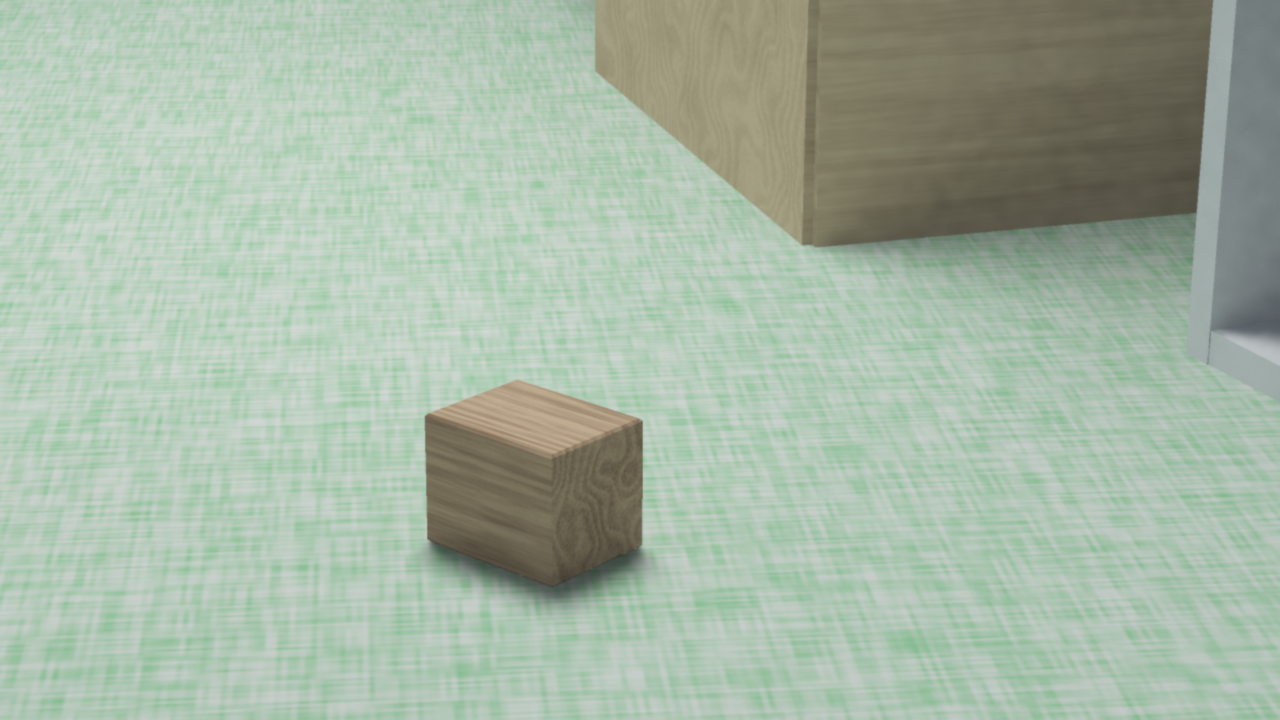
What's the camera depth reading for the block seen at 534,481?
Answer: 26.4 inches
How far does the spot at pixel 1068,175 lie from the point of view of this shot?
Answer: 37.5 inches
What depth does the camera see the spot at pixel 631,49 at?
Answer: 43.5 inches
